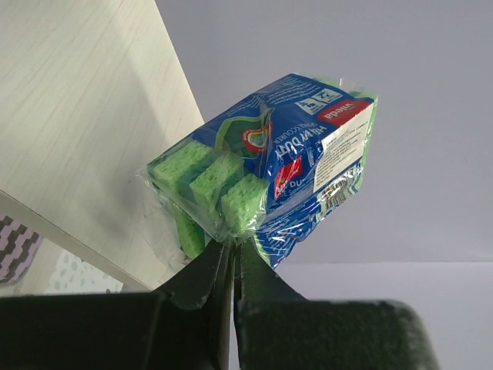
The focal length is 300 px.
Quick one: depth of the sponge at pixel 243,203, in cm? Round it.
12cm
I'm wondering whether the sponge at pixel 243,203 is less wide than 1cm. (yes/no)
no
